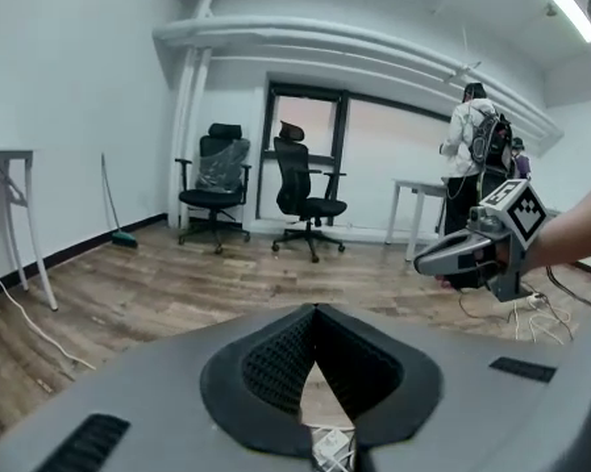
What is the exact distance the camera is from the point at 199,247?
172.7cm

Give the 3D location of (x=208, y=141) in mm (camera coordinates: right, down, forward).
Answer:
(-956, -992, 1908)

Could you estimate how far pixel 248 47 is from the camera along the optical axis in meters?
1.59

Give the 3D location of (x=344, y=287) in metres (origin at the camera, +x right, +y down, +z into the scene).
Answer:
(0.333, 0.363, 1.353)

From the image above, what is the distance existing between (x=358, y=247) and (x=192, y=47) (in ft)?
9.60

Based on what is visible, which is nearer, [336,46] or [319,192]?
[336,46]

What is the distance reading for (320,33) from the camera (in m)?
1.24

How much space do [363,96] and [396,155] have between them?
926 millimetres

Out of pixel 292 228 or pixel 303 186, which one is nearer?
pixel 303 186

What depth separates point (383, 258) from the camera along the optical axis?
1880mm

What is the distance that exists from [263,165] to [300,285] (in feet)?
5.59

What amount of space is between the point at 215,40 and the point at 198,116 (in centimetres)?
83.2

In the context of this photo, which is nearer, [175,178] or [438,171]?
[175,178]

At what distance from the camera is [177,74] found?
5.838 feet

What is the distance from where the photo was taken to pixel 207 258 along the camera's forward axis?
1.57 meters

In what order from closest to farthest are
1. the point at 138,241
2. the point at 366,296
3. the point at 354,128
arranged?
the point at 366,296 → the point at 138,241 → the point at 354,128

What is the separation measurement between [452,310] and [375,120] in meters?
2.35

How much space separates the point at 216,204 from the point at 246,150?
2.535ft

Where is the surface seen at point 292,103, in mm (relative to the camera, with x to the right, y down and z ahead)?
(-61, -1667, 2159)

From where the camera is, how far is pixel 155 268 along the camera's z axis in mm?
1288

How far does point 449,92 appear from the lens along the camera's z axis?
169.9 centimetres

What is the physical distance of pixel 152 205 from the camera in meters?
2.07

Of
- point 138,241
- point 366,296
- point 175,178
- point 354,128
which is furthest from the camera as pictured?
point 354,128
